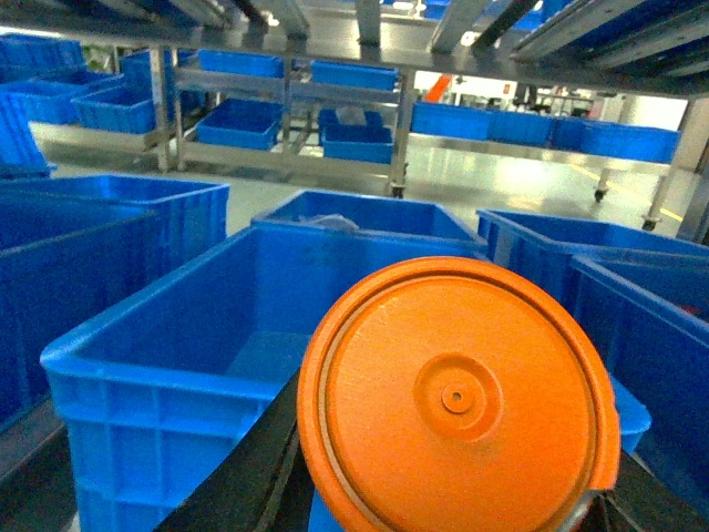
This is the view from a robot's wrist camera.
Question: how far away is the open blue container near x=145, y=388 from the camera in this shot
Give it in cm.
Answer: Around 21.7 centimeters.

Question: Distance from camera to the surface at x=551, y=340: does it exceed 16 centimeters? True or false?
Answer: False.

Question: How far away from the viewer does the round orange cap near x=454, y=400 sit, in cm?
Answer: Approximately 6.5 centimeters.

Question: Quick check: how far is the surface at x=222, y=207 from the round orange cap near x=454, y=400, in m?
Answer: Straight line: 1.026 meters.

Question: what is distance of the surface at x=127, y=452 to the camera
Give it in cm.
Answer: Around 23.2 centimeters.

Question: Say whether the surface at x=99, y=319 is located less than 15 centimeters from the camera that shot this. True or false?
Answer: False.

